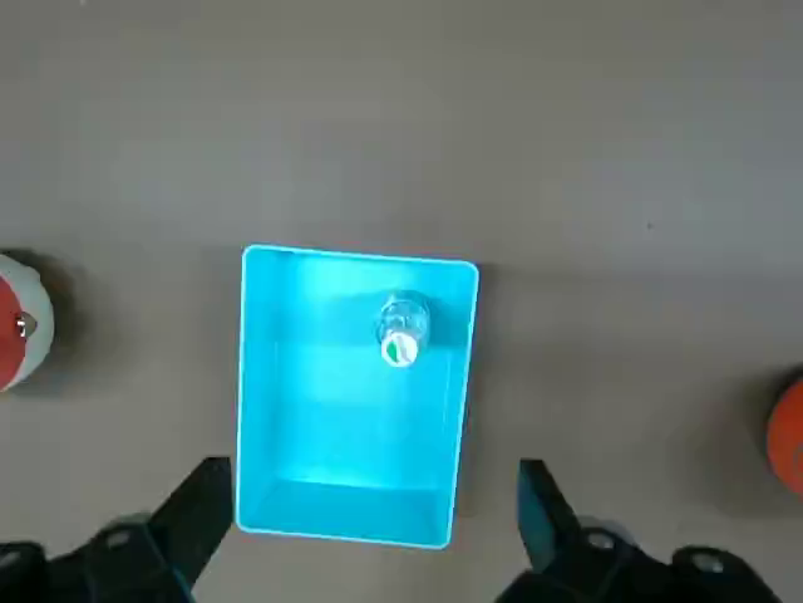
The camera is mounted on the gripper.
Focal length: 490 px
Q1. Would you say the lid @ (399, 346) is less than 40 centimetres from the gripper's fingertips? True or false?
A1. True

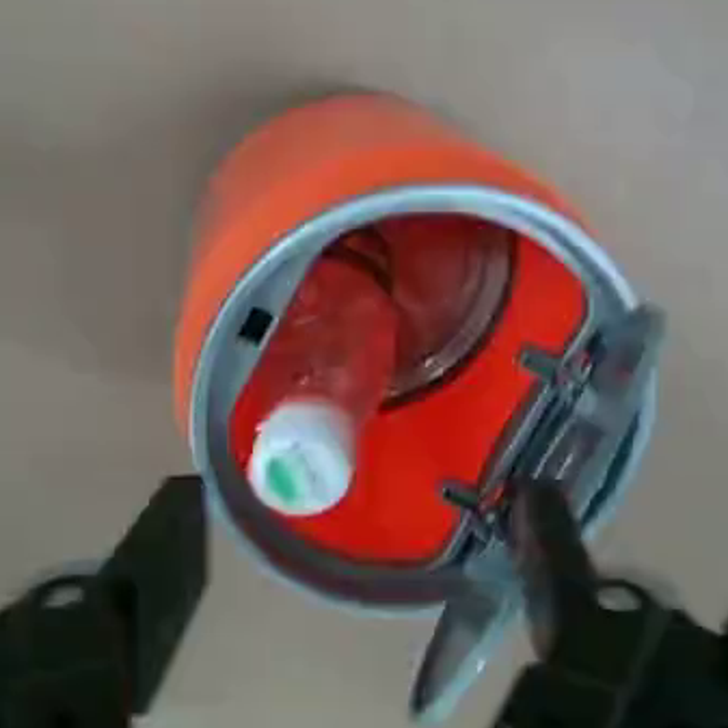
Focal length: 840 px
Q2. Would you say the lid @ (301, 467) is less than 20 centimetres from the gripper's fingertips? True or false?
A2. True

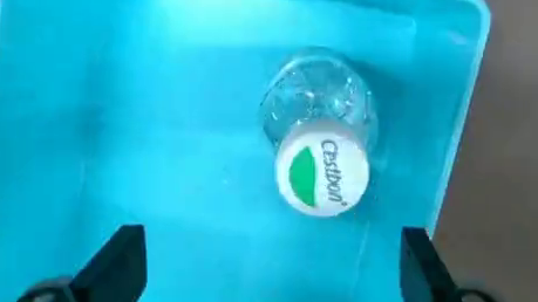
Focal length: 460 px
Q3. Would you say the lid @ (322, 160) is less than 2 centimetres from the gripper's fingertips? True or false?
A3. False

